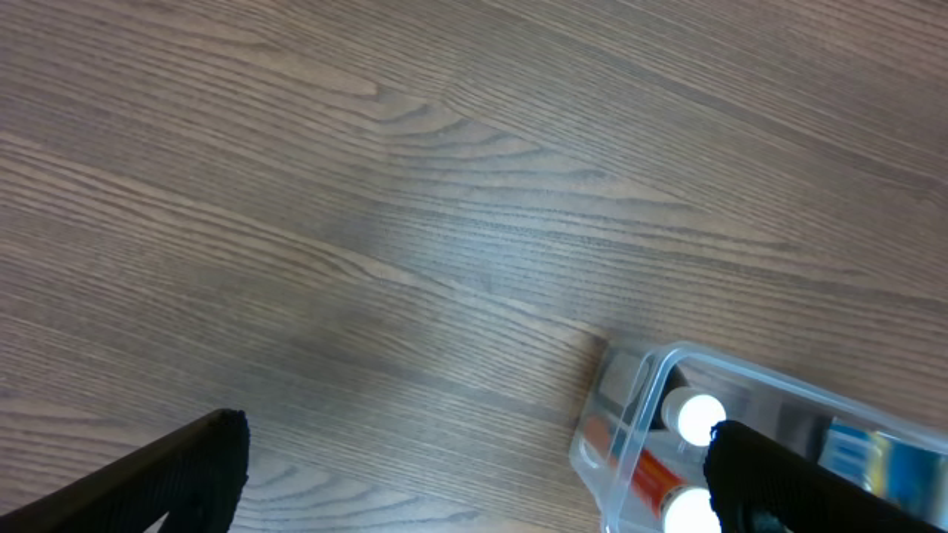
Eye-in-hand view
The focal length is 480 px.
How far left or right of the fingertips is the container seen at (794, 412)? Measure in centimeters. 27.5 centimeters right
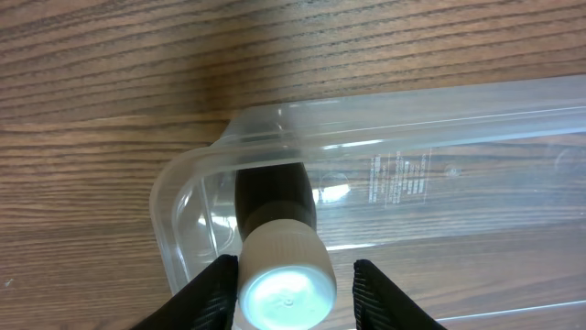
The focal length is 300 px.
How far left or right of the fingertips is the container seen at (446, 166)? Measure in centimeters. 10.6 centimeters right
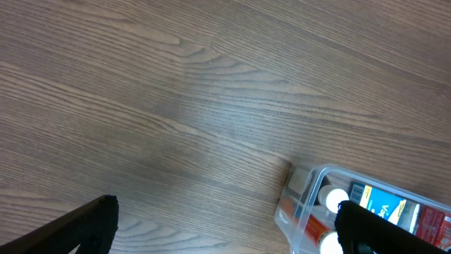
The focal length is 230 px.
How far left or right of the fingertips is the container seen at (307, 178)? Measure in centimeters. 11.3 centimeters right
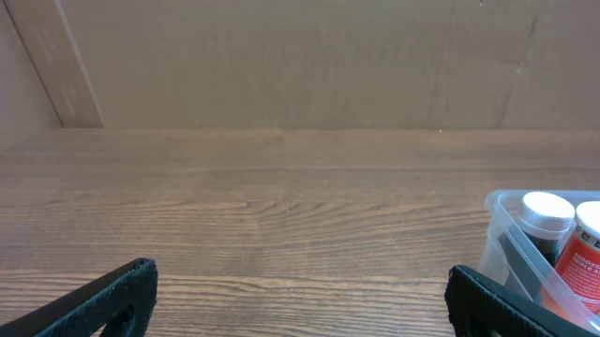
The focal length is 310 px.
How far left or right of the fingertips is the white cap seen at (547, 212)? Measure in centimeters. 16.6 centimeters right
